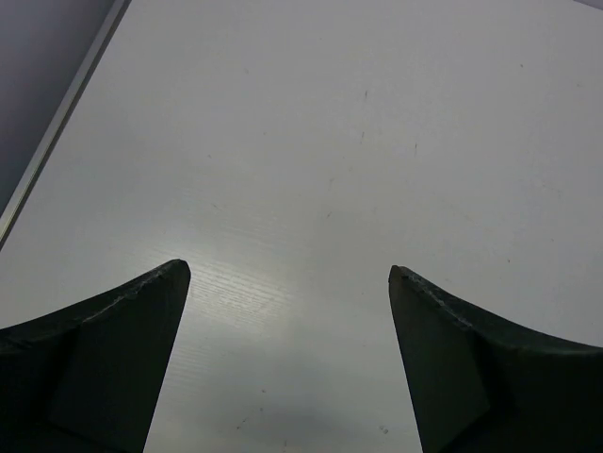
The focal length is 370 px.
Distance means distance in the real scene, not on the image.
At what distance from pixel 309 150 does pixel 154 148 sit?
0.16 meters

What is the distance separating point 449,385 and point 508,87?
0.49m

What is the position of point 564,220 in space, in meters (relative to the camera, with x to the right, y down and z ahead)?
(0.307, -0.011, 0.427)

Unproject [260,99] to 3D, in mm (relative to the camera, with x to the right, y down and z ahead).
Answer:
(-46, -147, 417)

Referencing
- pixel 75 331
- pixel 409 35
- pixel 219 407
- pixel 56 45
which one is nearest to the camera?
pixel 75 331

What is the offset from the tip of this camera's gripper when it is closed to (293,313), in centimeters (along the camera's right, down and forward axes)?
(-0.2, 6.4, 21.0)

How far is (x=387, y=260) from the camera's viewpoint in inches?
15.19

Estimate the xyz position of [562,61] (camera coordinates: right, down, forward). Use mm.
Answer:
(351, -226, 491)

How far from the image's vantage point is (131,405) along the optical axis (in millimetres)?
104

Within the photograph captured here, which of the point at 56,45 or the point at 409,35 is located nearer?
the point at 56,45

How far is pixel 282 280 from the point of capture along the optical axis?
1.203 ft

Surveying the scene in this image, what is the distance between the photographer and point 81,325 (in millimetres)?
82

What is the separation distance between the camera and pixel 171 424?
0.32 meters

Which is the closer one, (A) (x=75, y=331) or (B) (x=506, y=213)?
(A) (x=75, y=331)

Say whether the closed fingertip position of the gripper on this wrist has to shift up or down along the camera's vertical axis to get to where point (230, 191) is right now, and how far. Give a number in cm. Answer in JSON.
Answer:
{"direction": "up", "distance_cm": 5.7}

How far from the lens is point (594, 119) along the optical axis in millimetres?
472

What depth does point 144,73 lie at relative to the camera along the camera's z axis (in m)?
0.41

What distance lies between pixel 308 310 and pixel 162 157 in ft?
0.71

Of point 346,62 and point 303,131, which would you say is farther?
point 346,62

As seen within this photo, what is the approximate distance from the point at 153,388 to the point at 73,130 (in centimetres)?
35.7

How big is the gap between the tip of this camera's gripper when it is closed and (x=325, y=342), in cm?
22.8

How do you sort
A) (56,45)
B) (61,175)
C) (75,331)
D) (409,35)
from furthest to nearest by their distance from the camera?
(409,35) > (56,45) > (61,175) > (75,331)

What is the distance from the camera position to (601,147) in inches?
18.18

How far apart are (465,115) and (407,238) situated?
17.9 centimetres

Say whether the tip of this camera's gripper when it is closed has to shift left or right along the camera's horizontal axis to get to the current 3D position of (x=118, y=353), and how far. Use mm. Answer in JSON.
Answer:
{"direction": "left", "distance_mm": 42}

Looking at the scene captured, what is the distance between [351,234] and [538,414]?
13.05 inches

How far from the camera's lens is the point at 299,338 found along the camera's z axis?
1.162 ft
